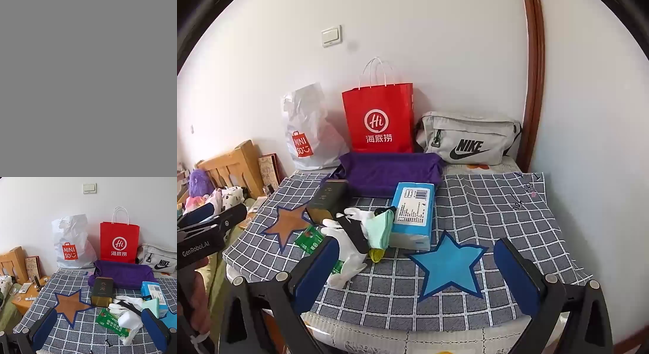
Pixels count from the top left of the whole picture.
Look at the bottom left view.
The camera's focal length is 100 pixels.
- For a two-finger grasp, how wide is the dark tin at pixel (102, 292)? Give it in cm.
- 7.8 cm
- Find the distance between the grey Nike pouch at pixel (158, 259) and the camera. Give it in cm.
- 56.3 cm
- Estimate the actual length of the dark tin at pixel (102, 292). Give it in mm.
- 130 mm
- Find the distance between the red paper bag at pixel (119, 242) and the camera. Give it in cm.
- 54.8 cm
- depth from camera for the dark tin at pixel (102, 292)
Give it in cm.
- 36.8 cm
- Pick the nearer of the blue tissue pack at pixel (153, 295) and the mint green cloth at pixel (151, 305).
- the mint green cloth
